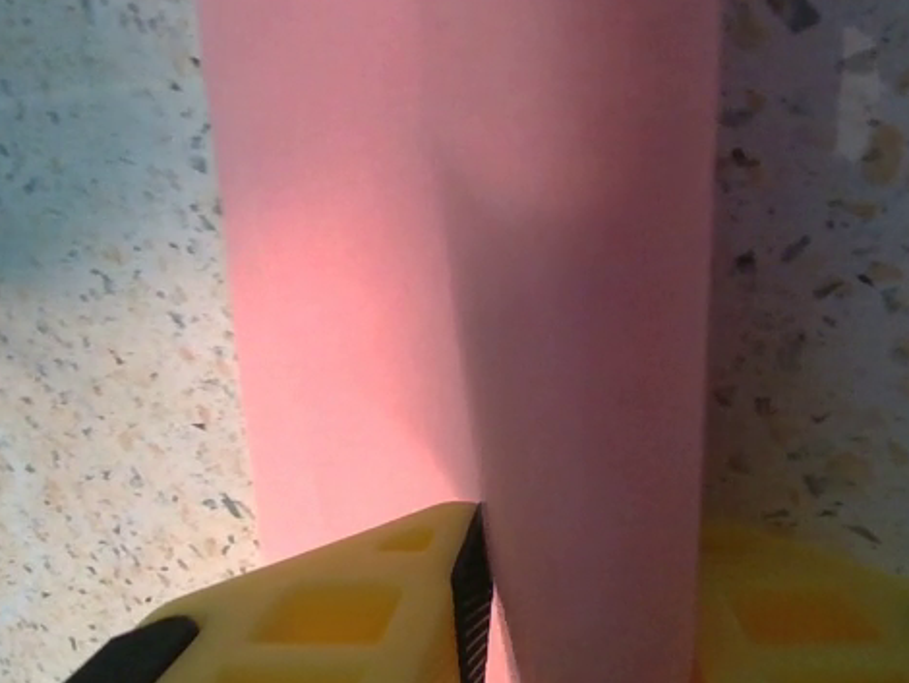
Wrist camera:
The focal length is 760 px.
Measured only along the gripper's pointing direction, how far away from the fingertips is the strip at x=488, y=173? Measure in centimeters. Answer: ~0.8 cm.
